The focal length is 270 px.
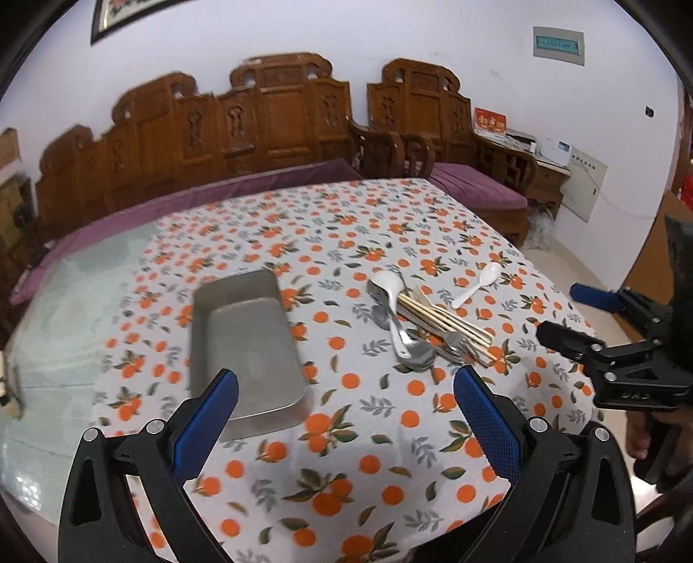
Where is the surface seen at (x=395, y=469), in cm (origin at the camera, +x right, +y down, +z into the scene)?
(4.9, 17.4, 22.2)

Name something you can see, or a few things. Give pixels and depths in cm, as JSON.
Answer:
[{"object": "lone white spoon", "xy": [490, 274], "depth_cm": 42.9}, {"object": "empty metal tray", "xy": [243, 342], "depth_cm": 33.1}]

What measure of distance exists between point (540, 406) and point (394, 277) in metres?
0.290

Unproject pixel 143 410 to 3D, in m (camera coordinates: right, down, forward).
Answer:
(-0.258, 0.148, 0.243)

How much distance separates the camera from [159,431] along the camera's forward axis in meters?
0.062

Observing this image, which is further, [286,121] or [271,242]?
[286,121]

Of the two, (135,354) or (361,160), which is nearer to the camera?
(135,354)

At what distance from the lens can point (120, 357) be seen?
29.4 cm

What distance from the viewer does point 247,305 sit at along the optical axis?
379 millimetres

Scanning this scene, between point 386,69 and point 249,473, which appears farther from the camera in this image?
point 386,69

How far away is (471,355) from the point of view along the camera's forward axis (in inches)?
12.62

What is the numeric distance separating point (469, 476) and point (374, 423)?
0.123 m

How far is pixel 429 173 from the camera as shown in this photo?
2.925 ft

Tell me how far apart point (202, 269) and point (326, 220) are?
0.940 feet

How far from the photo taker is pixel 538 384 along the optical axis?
0.918 feet

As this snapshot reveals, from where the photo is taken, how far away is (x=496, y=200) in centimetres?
100.1

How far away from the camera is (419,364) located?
30.3 cm

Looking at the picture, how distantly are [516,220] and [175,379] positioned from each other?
1431 millimetres
